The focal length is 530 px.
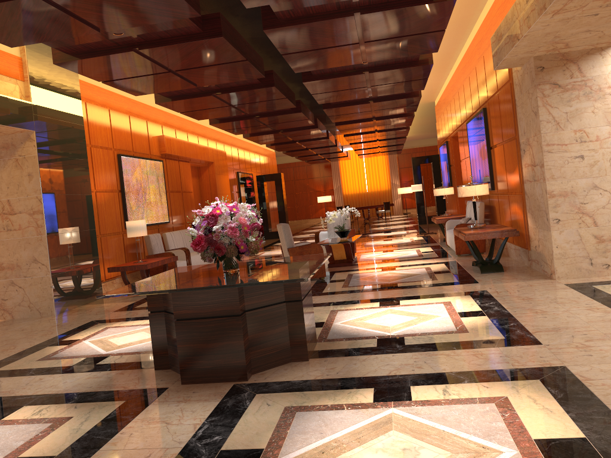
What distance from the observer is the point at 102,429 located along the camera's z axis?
10.8 feet

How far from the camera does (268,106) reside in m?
10.7

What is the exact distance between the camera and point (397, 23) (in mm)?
6325

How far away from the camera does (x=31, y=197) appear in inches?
307

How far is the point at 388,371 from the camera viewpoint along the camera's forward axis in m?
3.78

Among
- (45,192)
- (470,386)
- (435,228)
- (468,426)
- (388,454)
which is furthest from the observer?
(435,228)

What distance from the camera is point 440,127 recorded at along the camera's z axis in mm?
16474

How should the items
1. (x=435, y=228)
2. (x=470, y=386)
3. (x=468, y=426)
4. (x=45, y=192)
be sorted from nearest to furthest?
(x=468, y=426)
(x=470, y=386)
(x=45, y=192)
(x=435, y=228)

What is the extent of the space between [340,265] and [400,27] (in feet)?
15.6

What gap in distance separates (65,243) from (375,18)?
571cm

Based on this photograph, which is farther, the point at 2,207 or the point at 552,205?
the point at 2,207

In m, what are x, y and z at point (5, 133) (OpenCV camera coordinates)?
(-4.40, -1.08, 7.74)

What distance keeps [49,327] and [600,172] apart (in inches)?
282

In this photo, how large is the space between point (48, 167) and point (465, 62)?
26.9ft

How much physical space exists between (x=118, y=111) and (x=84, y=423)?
8.13 m

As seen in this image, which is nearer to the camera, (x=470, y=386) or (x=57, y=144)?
(x=470, y=386)

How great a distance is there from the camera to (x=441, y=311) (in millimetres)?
5448

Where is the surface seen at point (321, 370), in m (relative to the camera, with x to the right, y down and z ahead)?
(0.12, 1.22, 3.97)

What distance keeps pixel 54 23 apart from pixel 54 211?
364cm

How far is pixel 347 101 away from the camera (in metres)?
11.6

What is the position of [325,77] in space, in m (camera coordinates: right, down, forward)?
(0.33, -2.19, 8.85)

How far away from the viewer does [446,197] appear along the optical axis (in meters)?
17.0

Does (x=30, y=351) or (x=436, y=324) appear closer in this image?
(x=436, y=324)
